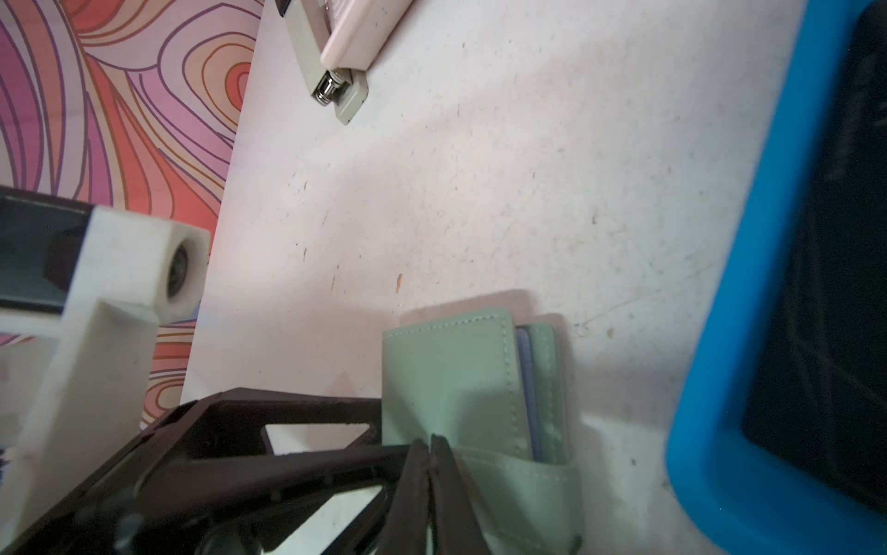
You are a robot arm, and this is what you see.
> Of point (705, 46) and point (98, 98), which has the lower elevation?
point (705, 46)
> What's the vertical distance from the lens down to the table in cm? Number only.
11.0
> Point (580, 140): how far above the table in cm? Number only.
0.0
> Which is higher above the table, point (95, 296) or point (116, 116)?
point (116, 116)
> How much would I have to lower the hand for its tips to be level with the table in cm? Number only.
3.5
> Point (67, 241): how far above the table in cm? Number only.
11.9
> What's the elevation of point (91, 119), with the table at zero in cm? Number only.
15.8
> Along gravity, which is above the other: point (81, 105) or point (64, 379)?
point (81, 105)
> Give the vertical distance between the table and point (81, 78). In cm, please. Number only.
17.7
